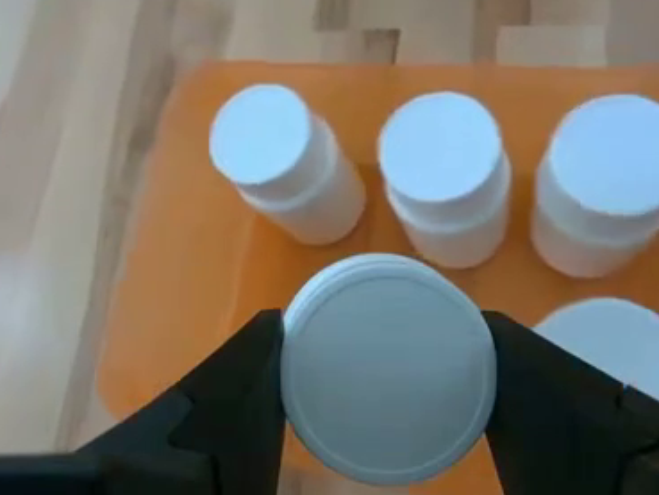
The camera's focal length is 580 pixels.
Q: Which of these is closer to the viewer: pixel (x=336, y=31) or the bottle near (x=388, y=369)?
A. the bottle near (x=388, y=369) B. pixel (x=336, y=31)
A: A.
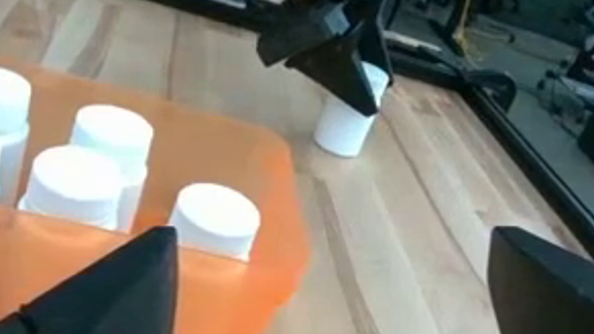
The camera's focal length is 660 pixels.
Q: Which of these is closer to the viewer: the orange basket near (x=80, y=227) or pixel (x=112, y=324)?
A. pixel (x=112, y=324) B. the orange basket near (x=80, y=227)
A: A.
